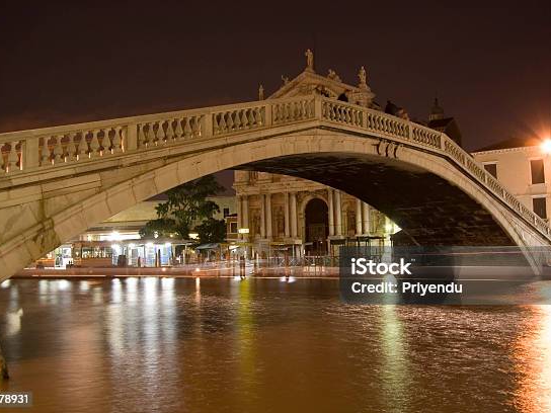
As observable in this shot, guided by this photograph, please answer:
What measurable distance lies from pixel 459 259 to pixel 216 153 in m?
20.4

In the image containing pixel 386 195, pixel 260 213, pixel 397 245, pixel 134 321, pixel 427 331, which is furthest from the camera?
pixel 260 213

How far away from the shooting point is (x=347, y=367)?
947 cm

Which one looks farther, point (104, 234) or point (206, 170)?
point (104, 234)

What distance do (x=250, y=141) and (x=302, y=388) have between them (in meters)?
9.12

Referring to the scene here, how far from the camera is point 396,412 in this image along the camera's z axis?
7.01 meters

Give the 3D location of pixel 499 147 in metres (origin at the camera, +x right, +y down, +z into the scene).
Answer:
(16.39, -4.33, 46.11)

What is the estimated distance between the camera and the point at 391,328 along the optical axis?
13516mm

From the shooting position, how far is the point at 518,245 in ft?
95.9

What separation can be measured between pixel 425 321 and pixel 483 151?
34205 mm

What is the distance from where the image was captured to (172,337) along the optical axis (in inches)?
504

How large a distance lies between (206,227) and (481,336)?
49459mm

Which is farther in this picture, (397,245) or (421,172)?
(397,245)

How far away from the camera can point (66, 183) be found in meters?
12.0

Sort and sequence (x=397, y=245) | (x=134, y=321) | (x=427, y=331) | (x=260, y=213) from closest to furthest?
(x=427, y=331) < (x=134, y=321) < (x=397, y=245) < (x=260, y=213)

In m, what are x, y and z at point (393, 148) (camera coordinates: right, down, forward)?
(3.92, -1.94, 21.01)

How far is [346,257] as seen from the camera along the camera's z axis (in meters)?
41.5

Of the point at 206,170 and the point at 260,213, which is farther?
the point at 260,213

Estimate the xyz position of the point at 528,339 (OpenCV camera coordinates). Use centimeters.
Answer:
(474, 250, 1184)

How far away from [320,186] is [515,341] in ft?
165

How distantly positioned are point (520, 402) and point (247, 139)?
34.0 feet

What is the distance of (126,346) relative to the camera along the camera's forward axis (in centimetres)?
1183

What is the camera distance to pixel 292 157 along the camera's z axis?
18745 millimetres
